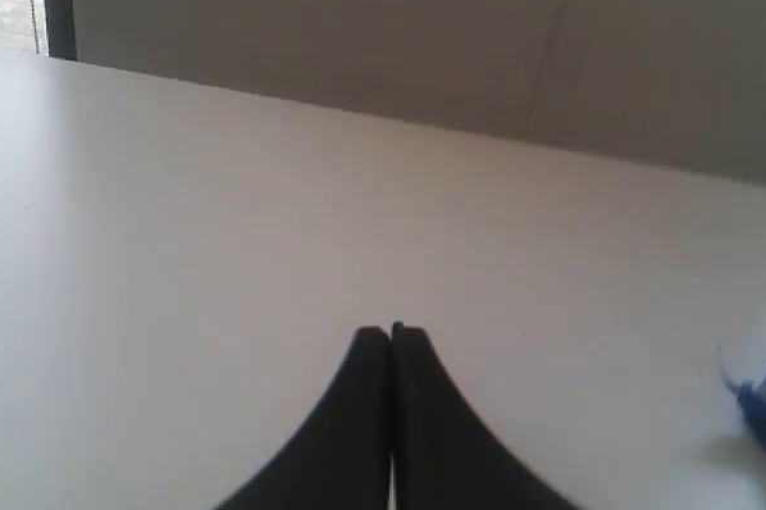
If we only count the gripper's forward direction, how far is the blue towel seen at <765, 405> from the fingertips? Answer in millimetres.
About 227 mm.
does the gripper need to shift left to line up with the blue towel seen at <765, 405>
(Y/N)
N.
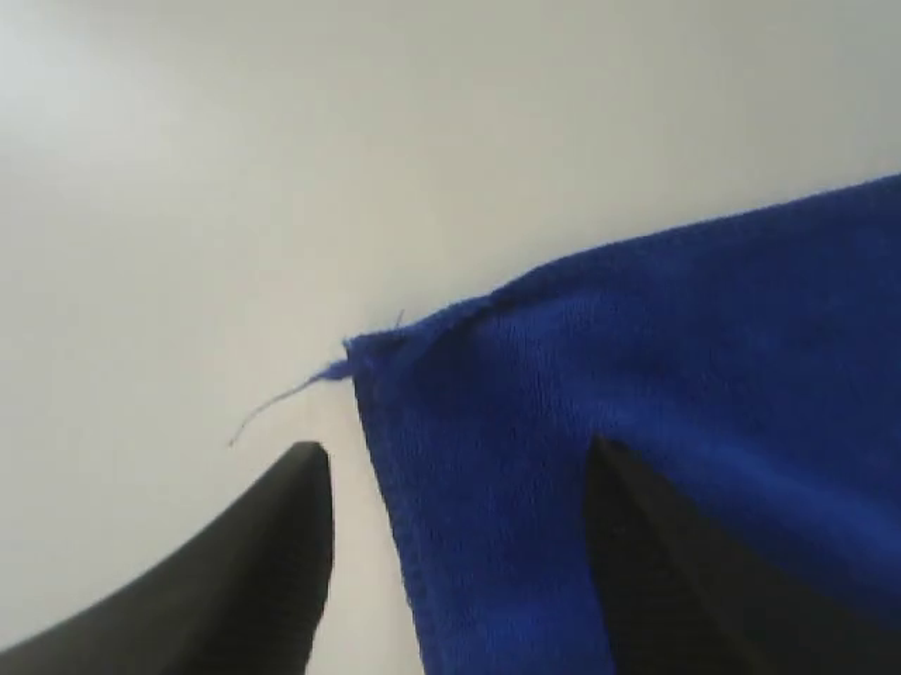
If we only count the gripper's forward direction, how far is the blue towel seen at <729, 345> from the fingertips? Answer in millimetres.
About 71 mm.
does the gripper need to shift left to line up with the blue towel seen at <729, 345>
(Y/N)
N.
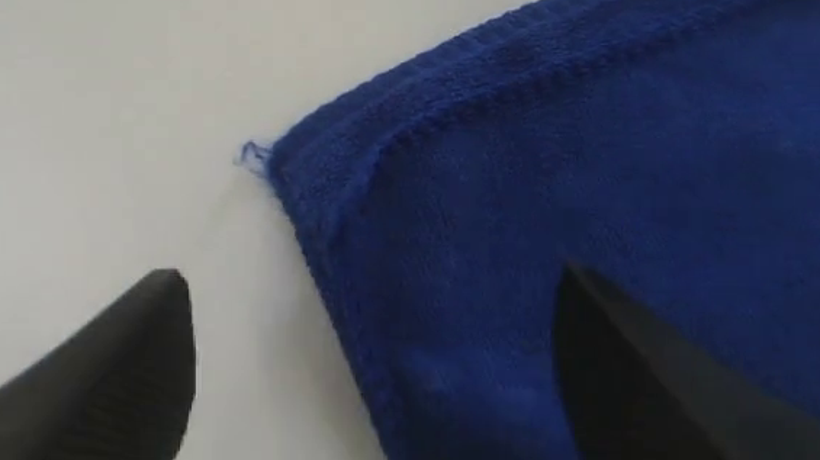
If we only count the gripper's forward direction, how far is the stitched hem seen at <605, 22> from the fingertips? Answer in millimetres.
About 59 mm.
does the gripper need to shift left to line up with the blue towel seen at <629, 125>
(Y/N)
N.
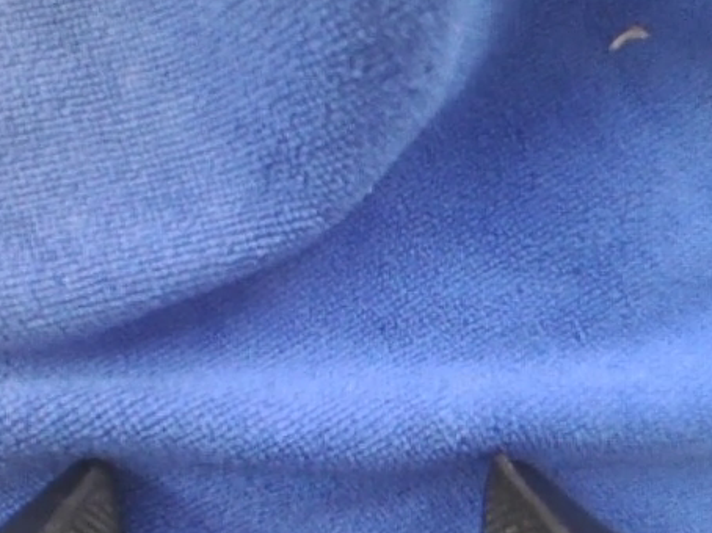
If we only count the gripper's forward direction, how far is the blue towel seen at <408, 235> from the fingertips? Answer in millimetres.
About 21 mm.
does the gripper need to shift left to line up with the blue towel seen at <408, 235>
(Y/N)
N.
